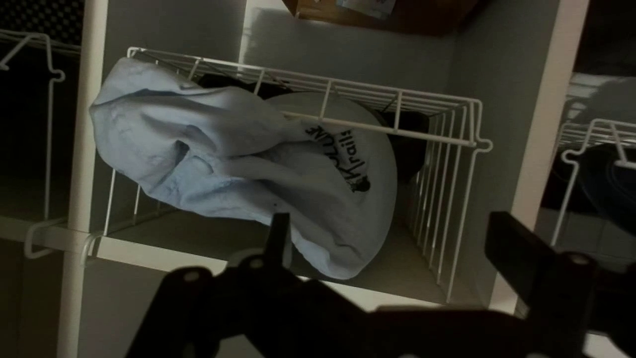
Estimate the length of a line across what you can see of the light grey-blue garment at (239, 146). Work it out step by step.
Real span ≈ 22.1 cm
Endpoints: (103, 86), (391, 214)
Span in pixels = √((391 - 103)² + (214 - 86)²) = 315 px
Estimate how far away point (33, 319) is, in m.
0.623
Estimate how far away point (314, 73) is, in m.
0.556
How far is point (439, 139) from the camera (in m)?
0.239
